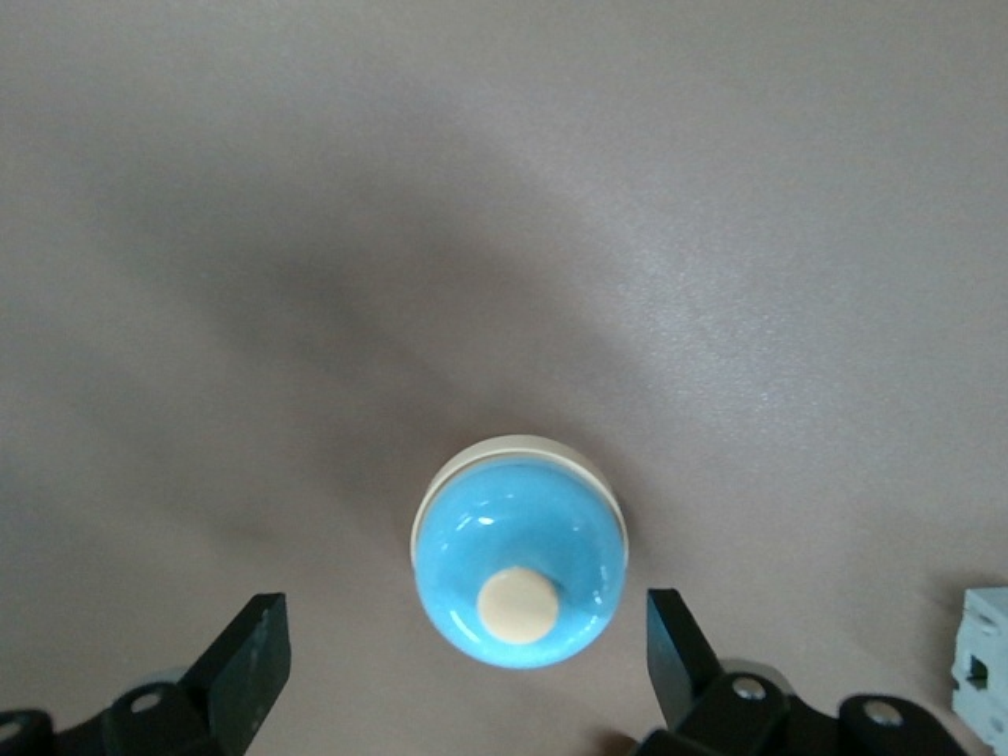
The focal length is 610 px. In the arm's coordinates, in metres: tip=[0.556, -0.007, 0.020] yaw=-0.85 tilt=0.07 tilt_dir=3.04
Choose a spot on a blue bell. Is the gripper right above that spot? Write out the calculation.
Blue bell: at (520, 569)
Where the gripper would land: (467, 602)
Error right in the picture ≈ 0.015 m
Error up in the picture ≈ 0.017 m
Picture right, in the arm's axes = (cos(yaw), sin(yaw)) = (cos(-0.85), sin(-0.85)) = (0.660, -0.751)
Picture up, in the arm's axes = (-sin(yaw), cos(yaw)) = (0.751, 0.660)
Move = error right × picture right + error up × picture up = 0.015 × (0.660, -0.751) + 0.017 × (0.751, 0.660) = (0.023, 0.000) m
Goal = tip + move = (0.556, -0.007) + (0.023, 0.000) = (0.579, -0.007) m
Distance to move = √(0.023² + 0.000²) = 0.023 m
Lined up (within 0.02 m)? 0.023 ≥ 0.02, so no
